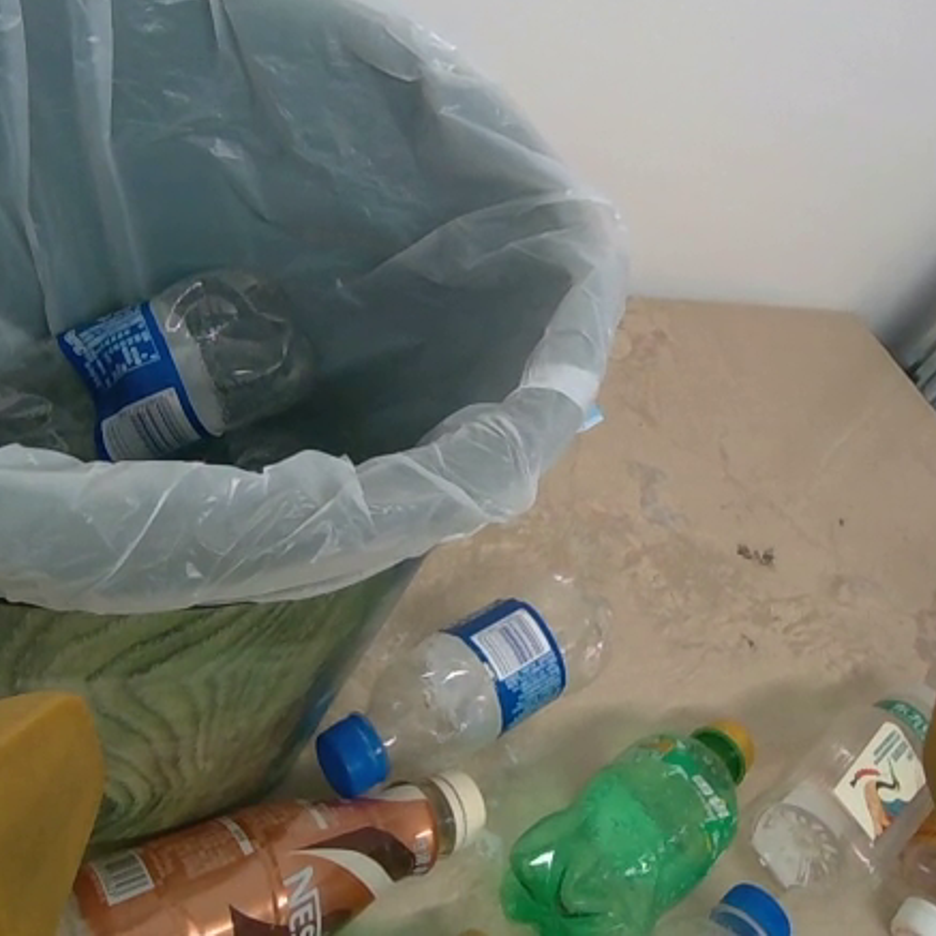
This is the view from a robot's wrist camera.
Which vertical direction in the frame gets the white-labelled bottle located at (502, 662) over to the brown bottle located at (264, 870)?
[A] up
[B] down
[B]

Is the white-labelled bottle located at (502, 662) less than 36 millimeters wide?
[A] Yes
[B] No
[B]

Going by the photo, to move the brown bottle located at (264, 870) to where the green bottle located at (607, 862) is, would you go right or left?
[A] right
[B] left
[A]

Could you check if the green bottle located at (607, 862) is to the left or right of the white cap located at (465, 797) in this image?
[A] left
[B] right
[B]

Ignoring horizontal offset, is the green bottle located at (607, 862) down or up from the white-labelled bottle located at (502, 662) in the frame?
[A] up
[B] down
[B]

